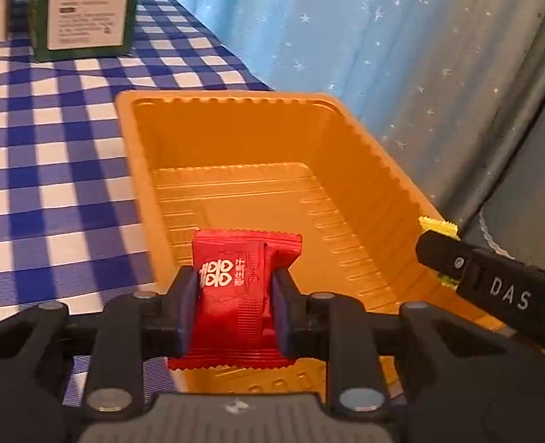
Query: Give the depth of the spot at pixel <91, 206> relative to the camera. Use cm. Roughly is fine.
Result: 31 centimeters from the camera.
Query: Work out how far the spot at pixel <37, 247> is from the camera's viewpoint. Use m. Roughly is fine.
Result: About 0.27 meters.
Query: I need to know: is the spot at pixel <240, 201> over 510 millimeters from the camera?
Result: No
